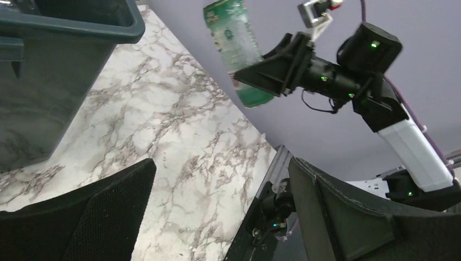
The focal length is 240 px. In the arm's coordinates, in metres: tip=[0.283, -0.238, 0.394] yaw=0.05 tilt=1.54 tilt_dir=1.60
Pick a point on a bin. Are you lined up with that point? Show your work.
Bin: pixel (58, 44)
Where the gripper would land if lowered vertically: (83, 256)
Offset right in the image ≈ -0.118 m
Offset up in the image ≈ 0.093 m
Image right, in the arm's axes = (cos(yaw), sin(yaw)) = (cos(0.05), sin(0.05)) = (0.999, 0.050)
Image up, in the arm's axes = (-sin(yaw), cos(yaw)) = (-0.050, 0.999)
Move = offset right · image right + offset up · image up = -0.118 · (0.999, 0.050) + 0.093 · (-0.050, 0.999) = (-0.123, 0.087) m
New position = tip + move = (0.283, -0.238) + (-0.123, 0.087) = (0.160, -0.151) m
Length of the move = √((-0.123)² + 0.087²) = 0.151 m
Lined up (within 0.02 m)? 0.151 ≥ 0.02, so no
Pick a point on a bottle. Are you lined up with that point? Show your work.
Bottle: pixel (224, 12)
Where the gripper would land if lowered vertically: (83, 256)
Offset right in the image ≈ 0.015 m
Offset up in the image ≈ 0.263 m
Image right, in the arm's axes = (cos(yaw), sin(yaw)) = (cos(0.05), sin(0.05)) = (0.999, 0.050)
Image up, in the arm's axes = (-sin(yaw), cos(yaw)) = (-0.050, 0.999)
Move = offset right · image right + offset up · image up = 0.015 · (0.999, 0.050) + 0.263 · (-0.050, 0.999) = (0.002, 0.263) m
New position = tip + move = (0.283, -0.238) + (0.002, 0.263) = (0.285, 0.025) m
Length of the move = √(0.002² + 0.263²) = 0.263 m
Lined up (within 0.02 m)? 0.263 ≥ 0.02, so no
